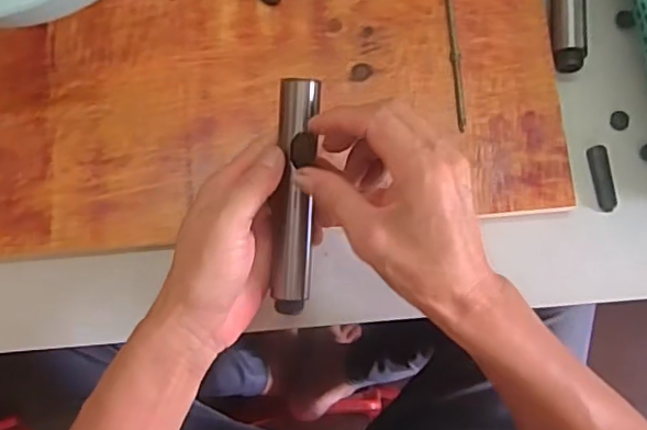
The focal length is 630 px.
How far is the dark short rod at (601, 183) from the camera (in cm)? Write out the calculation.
Edge pixels: (594, 145), (610, 213)
True size ~ 5.3 cm
Apparent size = sqrt((610 - 594)**2 + (213 - 145)**2) = 70 px
Distance = focal length * true size / apparent size = 630 * 5.3 / 70 = 47.7 cm
